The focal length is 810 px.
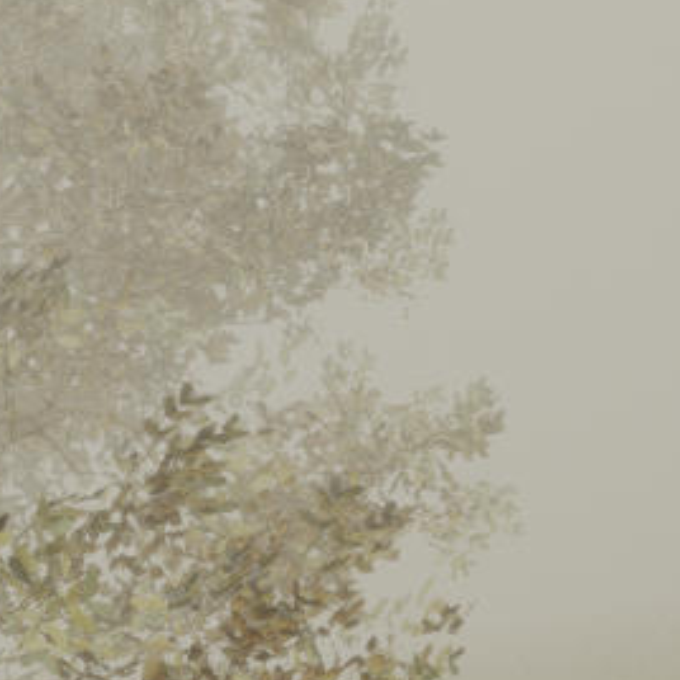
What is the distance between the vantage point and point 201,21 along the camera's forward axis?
8.07m

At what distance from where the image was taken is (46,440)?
26.3ft

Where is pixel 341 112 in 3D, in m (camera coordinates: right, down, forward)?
(0.04, -1.87, 7.57)

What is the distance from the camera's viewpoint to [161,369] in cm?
913

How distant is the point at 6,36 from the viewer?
25.7 ft

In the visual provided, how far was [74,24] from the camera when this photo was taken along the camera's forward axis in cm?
761

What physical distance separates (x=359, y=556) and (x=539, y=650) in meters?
31.5

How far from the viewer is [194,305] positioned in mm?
8119

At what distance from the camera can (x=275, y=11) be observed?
22.5 ft

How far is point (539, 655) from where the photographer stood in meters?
30.9

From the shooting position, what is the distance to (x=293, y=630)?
3.90 m

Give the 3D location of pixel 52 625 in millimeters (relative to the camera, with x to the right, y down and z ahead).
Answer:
(-1158, 1169, 3188)

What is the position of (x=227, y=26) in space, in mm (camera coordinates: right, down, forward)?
(-1005, -2764, 8275)
